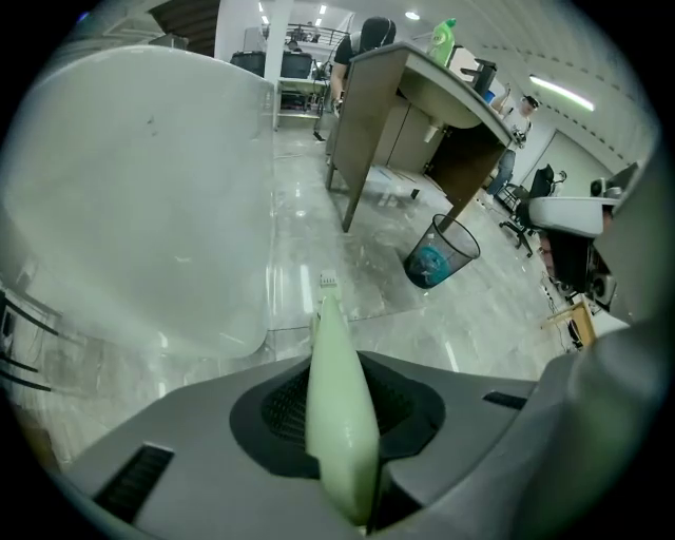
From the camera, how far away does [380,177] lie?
76.3 cm

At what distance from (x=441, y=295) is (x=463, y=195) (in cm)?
67.0

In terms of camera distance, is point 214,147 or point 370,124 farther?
point 370,124

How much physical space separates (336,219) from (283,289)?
46.7 cm

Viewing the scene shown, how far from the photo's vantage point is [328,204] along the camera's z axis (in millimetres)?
878

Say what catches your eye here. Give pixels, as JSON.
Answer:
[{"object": "handle", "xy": [339, 412]}, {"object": "dark-legged counter", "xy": [412, 95]}, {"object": "tub wall", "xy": [138, 200]}]

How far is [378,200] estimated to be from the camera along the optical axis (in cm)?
102.3

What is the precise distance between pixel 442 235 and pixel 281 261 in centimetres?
59.7

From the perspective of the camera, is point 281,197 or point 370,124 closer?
point 370,124

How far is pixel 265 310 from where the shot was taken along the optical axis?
1.549 ft

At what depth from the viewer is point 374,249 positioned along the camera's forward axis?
2.451ft

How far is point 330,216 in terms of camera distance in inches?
32.08

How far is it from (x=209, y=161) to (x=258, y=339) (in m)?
0.425

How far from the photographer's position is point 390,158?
2.890 ft

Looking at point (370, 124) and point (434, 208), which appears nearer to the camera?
point (370, 124)

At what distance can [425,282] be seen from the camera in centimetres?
65.3

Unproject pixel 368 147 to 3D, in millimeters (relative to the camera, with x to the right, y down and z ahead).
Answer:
(107, -428, 463)

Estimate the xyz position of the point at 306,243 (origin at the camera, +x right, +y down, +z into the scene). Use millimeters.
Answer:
(-136, -122, 682)
